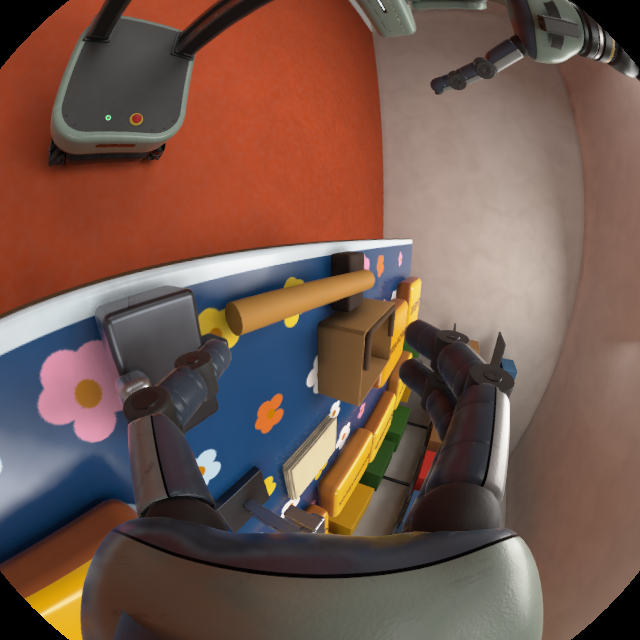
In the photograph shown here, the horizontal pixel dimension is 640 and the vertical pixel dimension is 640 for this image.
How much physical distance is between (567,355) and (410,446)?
9.296 feet

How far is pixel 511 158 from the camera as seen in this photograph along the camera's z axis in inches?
81.28

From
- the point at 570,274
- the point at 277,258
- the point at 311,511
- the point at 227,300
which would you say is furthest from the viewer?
the point at 570,274

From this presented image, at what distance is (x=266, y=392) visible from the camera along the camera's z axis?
1.340ft

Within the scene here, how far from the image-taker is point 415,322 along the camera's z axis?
0.118 m

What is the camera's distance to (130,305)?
15.1cm

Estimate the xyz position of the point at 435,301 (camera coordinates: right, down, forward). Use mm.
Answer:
(1702, -273, 3336)

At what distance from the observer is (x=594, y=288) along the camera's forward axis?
1.606 meters

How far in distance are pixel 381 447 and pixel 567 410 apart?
2.620 metres

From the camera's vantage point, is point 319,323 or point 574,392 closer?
point 319,323

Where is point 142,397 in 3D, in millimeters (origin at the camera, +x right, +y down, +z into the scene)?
(-65, 28, 70)

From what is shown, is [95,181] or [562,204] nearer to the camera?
[95,181]

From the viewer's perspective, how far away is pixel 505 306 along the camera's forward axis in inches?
109.54

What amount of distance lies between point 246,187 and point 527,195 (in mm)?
3446

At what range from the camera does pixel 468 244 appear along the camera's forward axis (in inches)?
111.57

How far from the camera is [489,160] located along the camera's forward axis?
2.253 meters

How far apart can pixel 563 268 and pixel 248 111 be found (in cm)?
396.0

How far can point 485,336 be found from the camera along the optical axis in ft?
10.035

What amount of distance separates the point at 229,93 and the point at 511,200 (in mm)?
3391

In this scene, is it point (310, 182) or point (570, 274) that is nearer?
point (310, 182)

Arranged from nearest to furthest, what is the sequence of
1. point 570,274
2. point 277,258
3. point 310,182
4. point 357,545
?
point 357,545 < point 277,258 < point 310,182 < point 570,274

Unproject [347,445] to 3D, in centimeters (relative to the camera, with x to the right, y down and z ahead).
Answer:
(10.6, 48.3, 85.6)

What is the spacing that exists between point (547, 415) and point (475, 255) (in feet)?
8.799
